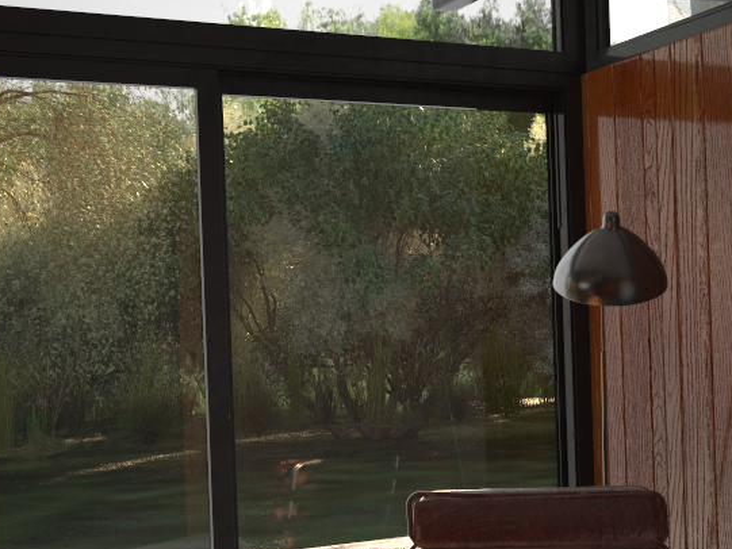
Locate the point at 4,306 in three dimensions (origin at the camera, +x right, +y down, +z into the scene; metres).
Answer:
(-0.82, 0.07, 2.74)

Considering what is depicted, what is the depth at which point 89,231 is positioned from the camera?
9.31 feet

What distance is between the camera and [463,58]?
3282 millimetres

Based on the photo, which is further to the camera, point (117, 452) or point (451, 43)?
point (451, 43)

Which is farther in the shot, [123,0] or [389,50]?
[389,50]

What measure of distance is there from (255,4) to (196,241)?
62 cm

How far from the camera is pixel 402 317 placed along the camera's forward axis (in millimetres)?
3228

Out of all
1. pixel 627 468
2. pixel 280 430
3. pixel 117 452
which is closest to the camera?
pixel 117 452

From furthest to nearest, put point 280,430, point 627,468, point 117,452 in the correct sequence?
point 627,468 → point 280,430 → point 117,452

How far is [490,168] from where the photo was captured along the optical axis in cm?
337

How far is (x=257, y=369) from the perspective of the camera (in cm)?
304

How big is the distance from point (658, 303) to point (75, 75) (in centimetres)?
157

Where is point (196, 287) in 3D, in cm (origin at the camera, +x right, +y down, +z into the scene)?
(-41, 3, 294)

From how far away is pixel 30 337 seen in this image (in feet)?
9.07

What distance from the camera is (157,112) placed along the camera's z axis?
2.93 meters

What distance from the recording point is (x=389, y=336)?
3.21m

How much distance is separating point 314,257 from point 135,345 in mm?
535

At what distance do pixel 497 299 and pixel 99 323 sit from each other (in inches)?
44.4

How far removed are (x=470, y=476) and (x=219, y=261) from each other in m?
0.94

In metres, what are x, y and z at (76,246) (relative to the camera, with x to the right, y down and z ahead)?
(-0.68, -0.06, 2.82)

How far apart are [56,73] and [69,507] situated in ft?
3.32

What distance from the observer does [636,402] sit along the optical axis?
127 inches

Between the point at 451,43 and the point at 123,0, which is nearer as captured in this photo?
the point at 123,0
